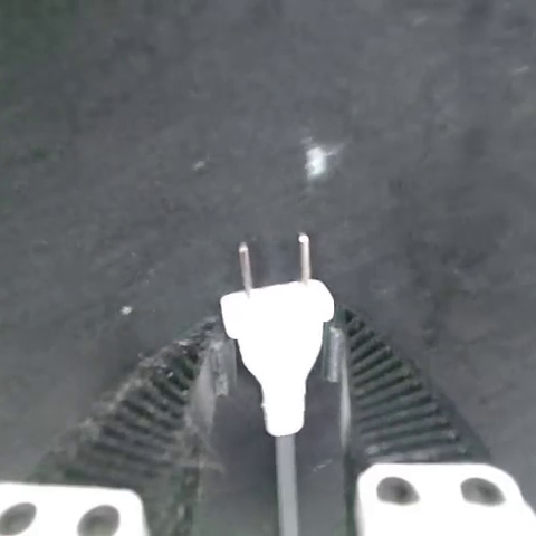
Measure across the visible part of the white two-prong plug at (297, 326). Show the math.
True size ≈ 2.3 cm
Opposite edges: (239, 350), (333, 312)
Size in pixels = √((333 − 239)² + (350 − 312)²) = 101 px
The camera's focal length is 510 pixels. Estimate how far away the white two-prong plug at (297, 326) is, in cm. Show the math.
Depth = focal length × true size ÷ size in pixels = 510 × 2.3 ÷ 101 = 11.6 cm
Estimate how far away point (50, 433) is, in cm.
12.1
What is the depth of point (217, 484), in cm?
13.5
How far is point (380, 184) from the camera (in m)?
0.111
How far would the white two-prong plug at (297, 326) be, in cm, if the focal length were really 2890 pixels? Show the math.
Depth = focal length × true size ÷ size in pixels = 2890 × 2.3 ÷ 101 = 65.8 cm
